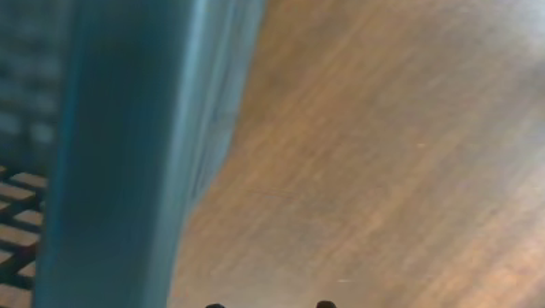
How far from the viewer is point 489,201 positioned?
31.1 cm

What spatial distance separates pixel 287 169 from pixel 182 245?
0.10m

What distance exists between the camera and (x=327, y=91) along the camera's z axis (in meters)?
0.32

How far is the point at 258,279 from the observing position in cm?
33.8

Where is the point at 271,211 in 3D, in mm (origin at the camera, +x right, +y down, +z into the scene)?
(-1, 43, 331)

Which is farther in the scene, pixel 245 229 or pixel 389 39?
pixel 245 229

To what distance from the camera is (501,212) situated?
1.020ft

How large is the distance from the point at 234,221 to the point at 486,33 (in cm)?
22.4

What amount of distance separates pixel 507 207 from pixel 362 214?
0.10 m

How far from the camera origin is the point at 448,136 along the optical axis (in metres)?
0.31

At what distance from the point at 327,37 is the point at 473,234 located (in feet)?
0.58

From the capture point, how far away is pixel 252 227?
1.098ft

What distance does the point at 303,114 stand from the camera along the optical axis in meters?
0.32

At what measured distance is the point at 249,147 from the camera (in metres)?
0.33

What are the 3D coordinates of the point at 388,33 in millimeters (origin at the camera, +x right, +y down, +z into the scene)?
(81, -84, 309)

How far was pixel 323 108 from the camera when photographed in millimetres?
319

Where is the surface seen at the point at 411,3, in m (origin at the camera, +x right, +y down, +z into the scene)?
(0.096, -0.104, 0.305)

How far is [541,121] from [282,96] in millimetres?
184

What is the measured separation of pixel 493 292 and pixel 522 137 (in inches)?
4.57
